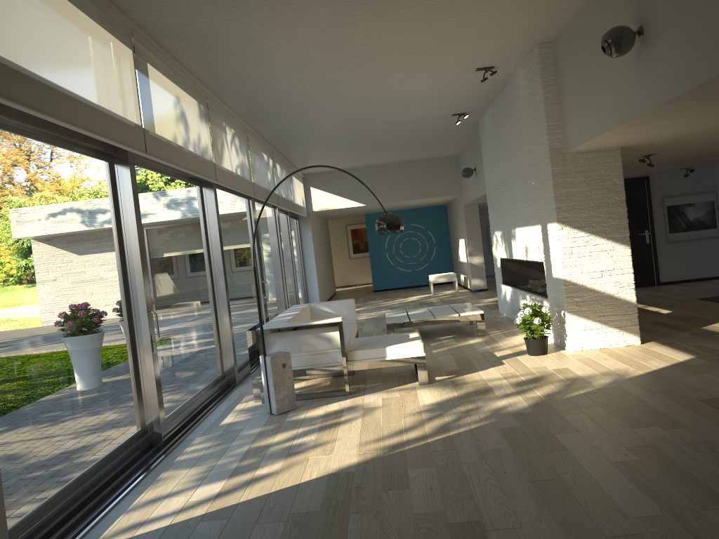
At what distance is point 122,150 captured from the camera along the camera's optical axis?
14.5 feet

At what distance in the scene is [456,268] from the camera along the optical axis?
1669 centimetres

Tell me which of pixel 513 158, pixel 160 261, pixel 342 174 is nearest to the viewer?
pixel 160 261

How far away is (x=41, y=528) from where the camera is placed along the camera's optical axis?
3.04 m

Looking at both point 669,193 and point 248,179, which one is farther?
point 669,193

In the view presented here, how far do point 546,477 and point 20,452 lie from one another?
8.50 ft

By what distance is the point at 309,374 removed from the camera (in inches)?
216

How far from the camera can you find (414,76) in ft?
22.2

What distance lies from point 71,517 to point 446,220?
1469 centimetres

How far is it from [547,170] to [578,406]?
9.01 feet

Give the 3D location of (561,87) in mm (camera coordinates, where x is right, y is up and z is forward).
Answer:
(1945, 1679, 6000)

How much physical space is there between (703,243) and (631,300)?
5979mm

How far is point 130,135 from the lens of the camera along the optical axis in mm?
4192

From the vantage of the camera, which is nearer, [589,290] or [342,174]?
[589,290]

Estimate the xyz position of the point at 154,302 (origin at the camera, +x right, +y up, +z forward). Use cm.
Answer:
(-155, -31, 471)

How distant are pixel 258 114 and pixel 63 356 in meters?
4.87

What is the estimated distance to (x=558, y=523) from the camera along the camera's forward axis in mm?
2634

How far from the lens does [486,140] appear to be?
30.6ft

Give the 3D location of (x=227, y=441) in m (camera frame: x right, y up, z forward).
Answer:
(-0.94, -1.28, 4.42)

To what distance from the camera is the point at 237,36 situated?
499cm

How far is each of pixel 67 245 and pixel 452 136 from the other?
8.41 m

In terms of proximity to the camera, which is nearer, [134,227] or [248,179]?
[134,227]

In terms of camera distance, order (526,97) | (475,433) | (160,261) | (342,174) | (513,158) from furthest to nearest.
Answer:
(342,174) → (513,158) → (526,97) → (160,261) → (475,433)
